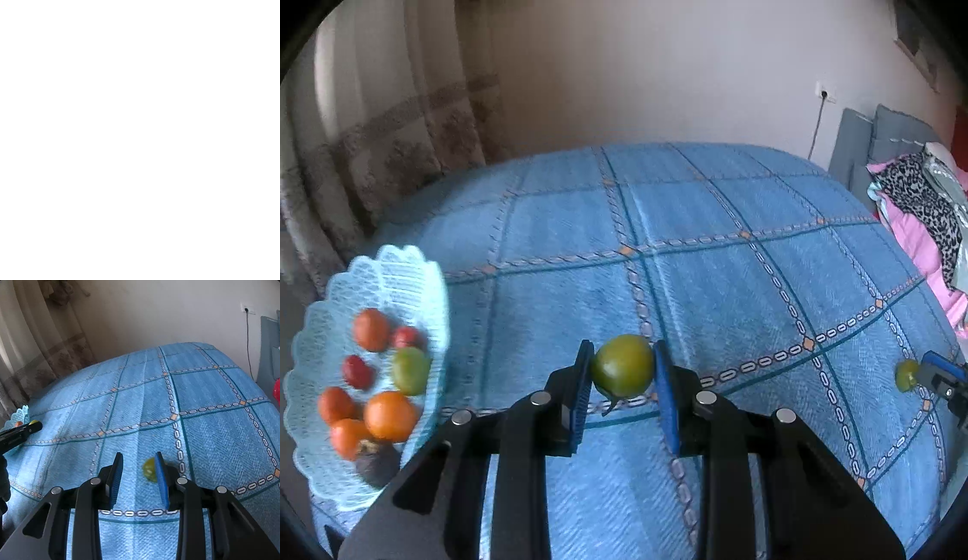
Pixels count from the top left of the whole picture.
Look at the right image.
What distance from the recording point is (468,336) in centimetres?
17.6

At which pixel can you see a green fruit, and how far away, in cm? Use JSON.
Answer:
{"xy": [622, 365], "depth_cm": 10.8}

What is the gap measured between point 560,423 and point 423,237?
1.001 feet

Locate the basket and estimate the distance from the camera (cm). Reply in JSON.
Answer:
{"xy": [409, 268], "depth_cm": 16.7}

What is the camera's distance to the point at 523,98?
78.9 centimetres

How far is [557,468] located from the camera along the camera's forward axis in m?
0.121

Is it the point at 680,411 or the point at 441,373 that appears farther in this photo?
the point at 441,373

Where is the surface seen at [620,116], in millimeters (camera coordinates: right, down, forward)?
(-9, -663, 912)

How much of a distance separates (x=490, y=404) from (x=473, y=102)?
3.274 ft

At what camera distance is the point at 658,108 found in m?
0.899

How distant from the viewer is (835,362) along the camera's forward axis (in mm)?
155

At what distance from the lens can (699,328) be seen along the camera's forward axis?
185 mm

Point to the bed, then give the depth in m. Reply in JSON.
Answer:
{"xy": [711, 268], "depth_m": 0.224}

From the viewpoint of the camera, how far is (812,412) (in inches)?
5.27

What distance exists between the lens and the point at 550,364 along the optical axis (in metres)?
0.165

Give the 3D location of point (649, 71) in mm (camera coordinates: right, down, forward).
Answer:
(102, -813, 780)

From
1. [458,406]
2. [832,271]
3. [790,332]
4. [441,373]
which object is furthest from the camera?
[832,271]

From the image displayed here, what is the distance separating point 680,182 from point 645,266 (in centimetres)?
17.0

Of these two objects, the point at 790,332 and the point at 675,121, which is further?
the point at 675,121

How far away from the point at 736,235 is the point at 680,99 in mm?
938
